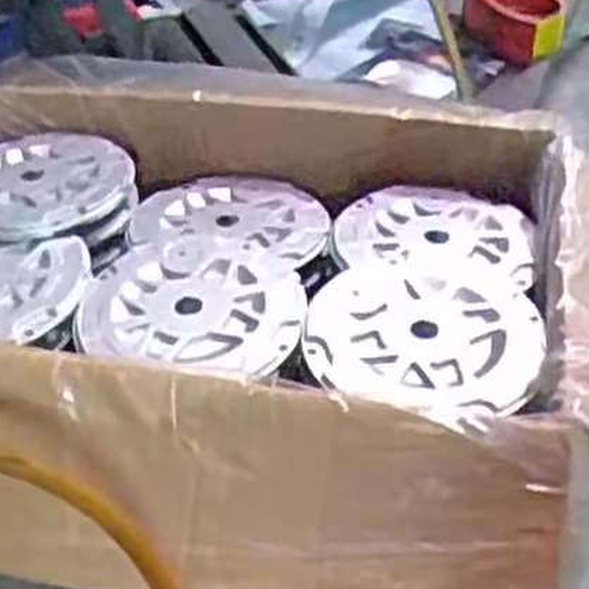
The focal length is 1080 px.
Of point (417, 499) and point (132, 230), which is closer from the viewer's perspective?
point (417, 499)

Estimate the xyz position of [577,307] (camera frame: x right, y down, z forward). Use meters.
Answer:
(0.155, 0.007, 0.608)

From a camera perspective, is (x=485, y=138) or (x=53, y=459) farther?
(x=485, y=138)

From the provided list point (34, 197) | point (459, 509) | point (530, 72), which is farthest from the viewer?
point (530, 72)

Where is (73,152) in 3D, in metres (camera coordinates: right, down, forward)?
(-0.161, -0.103, 0.775)

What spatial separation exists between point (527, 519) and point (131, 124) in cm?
40.6

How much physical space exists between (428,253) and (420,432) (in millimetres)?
168

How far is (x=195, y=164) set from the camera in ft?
2.627

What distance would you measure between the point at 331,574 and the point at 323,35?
75.5cm

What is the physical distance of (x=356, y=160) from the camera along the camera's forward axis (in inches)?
29.75

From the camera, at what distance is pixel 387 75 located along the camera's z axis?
1150 millimetres

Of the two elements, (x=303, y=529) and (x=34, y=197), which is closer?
(x=303, y=529)

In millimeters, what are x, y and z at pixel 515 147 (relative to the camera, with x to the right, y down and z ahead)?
(148, -99, 729)

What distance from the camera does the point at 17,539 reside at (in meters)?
0.608

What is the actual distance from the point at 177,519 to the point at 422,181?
299 millimetres

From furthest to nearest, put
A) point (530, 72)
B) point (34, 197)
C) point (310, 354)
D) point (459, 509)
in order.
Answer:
point (530, 72) > point (34, 197) > point (310, 354) > point (459, 509)

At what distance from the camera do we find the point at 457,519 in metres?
0.556

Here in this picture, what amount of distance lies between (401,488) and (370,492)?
0.052ft

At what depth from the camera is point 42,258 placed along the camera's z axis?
68.4 cm

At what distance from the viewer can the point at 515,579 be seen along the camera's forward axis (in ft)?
1.812

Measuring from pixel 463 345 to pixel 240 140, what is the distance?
9.85 inches

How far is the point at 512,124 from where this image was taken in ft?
2.386

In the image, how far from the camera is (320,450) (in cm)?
57.2
